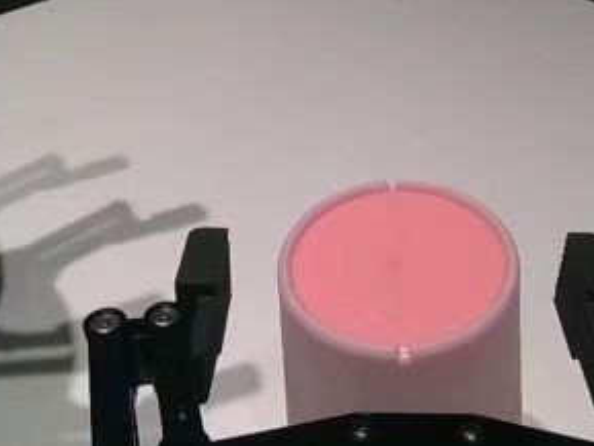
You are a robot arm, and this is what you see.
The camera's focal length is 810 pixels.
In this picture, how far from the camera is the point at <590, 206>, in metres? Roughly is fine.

0.30 m or so.

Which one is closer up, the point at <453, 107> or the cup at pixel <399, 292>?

The cup at pixel <399, 292> is closer to the camera.

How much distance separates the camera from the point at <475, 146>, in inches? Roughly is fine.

Depth: 13 in.

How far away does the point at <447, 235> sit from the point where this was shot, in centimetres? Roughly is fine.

About 18 cm.

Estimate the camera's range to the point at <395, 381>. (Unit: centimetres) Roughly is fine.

Around 16 cm.

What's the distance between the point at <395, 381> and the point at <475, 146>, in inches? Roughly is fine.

Approximately 7 in.

